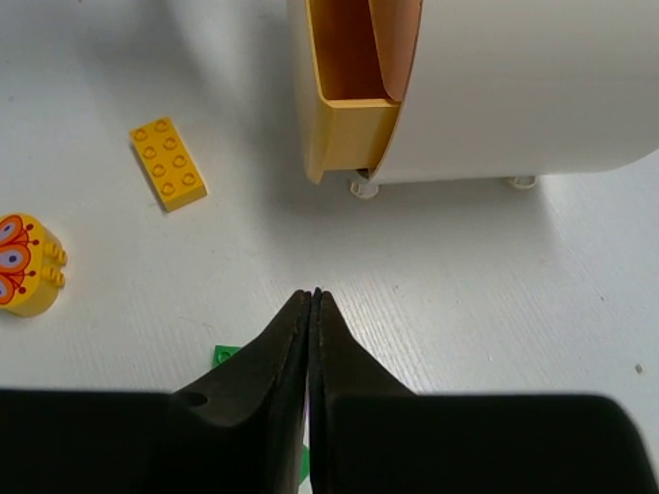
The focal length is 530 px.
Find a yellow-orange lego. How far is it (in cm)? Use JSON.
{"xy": [164, 156], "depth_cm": 38.0}
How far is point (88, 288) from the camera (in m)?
0.364
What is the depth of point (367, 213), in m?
0.403
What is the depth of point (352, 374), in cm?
8.8
